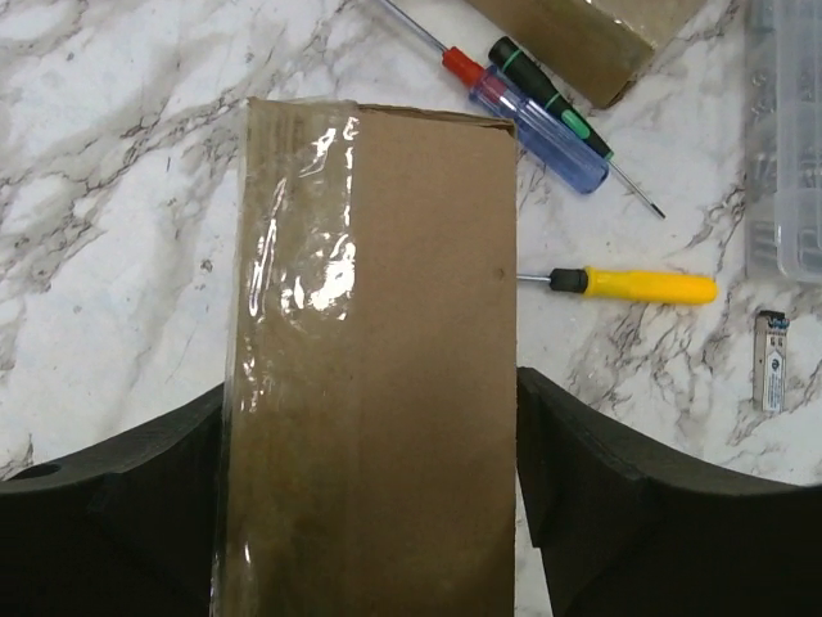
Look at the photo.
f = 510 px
If a gradient fades the image to black at its top edge, which of the blue screwdriver @ (543,135) or the yellow-handled screwdriver @ (637,286) would be dimmed more?
=> the blue screwdriver
Turned upside down by a half turn, would the image show the blue screwdriver @ (543,135) in its right half?
=> no
